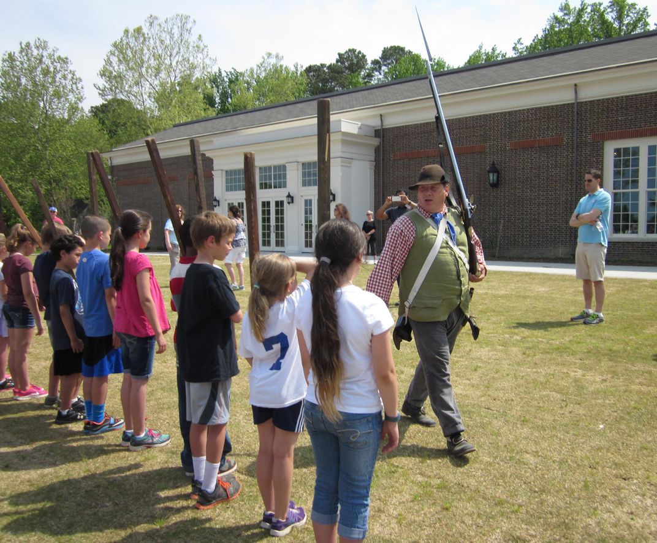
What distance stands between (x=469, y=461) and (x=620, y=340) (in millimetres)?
4162

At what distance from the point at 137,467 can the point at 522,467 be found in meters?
2.66

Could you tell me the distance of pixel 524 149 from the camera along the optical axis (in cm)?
1942

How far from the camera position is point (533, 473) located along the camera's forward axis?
362 centimetres

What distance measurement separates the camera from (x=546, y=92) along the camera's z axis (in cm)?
1886

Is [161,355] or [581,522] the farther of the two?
[161,355]

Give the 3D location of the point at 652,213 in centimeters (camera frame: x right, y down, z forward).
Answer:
(1034, -186, 1758)

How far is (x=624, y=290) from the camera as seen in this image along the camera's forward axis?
11125 mm

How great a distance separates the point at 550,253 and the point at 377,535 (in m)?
17.8

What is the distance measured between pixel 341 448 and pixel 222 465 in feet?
5.08

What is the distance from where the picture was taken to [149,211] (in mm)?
33469

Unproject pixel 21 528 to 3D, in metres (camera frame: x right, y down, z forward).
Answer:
(-1.74, 1.46, 3.12)

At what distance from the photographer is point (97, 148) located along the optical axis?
38656mm

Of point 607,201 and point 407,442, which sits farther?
point 607,201

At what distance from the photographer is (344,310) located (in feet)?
7.88

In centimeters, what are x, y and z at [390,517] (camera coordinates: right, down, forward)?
(35, 142, 317)

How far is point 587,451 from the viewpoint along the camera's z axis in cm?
389

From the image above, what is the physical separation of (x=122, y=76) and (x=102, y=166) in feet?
135

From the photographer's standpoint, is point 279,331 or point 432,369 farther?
point 432,369

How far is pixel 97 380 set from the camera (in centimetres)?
444

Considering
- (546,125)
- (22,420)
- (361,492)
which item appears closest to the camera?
(361,492)

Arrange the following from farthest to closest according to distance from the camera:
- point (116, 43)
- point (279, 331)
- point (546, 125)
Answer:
point (116, 43) > point (546, 125) > point (279, 331)

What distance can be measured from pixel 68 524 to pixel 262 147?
23.2 meters
